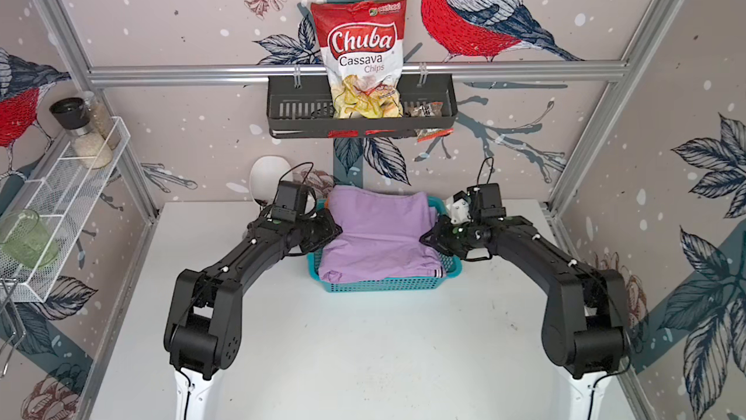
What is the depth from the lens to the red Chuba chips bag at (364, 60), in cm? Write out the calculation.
Physical span ≈ 15.8 cm
Opposite edges: (324, 62), (403, 57)
Apparent span = √((403 − 324)² + (62 − 57)²) = 79 px
Focal length ≈ 420 px
Distance = focal length × physical span / apparent span = 420 × 15.8 / 79 = 84.0 cm
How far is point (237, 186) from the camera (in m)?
1.224
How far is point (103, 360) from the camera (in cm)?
99.5
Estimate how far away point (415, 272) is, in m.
0.930
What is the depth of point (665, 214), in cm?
87.2
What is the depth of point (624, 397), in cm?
88.9
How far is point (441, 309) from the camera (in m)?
1.026
